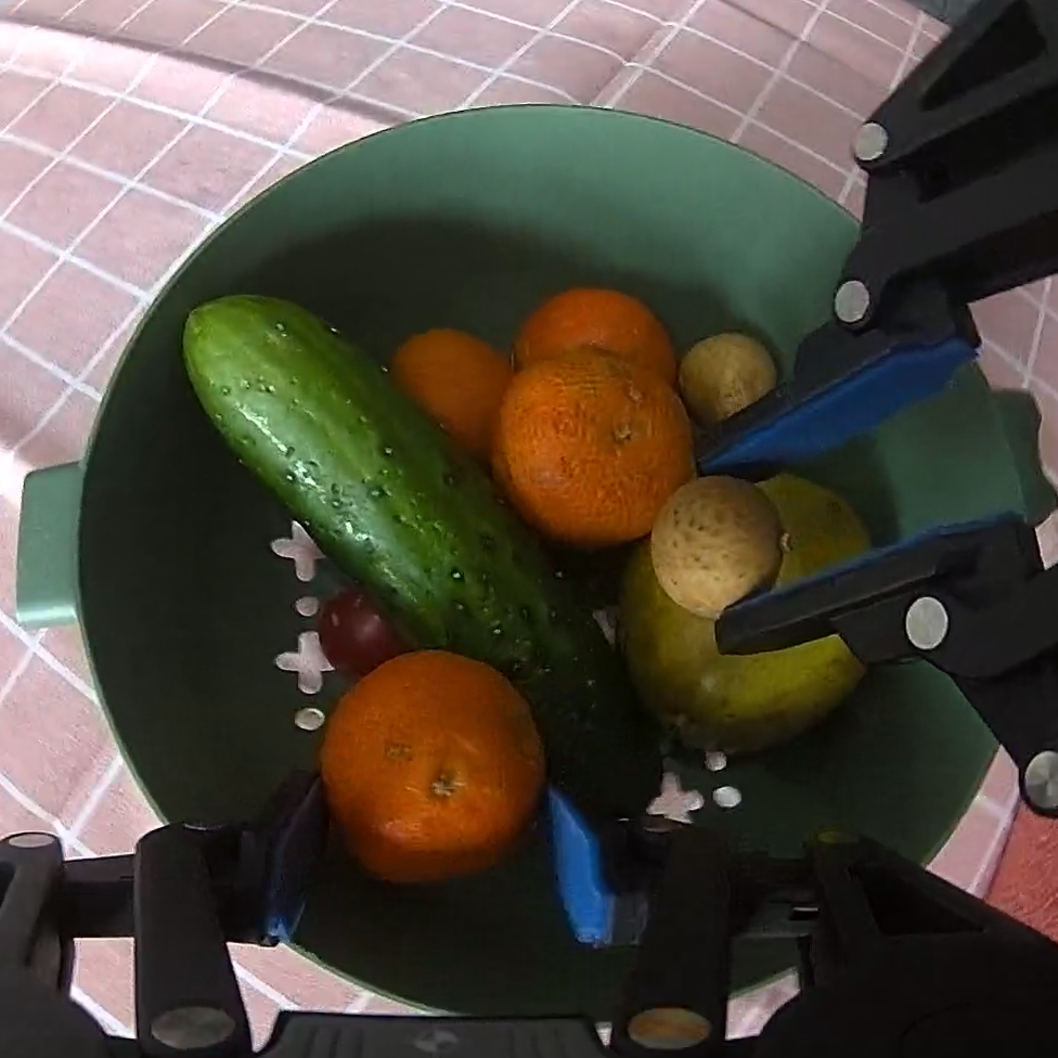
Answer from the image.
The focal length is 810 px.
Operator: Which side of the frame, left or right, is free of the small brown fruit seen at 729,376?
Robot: left
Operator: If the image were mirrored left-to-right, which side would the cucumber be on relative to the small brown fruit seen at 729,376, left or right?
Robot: right
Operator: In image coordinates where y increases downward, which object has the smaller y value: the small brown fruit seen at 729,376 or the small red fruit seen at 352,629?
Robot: the small brown fruit
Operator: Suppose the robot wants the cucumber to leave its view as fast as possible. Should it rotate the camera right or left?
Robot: right
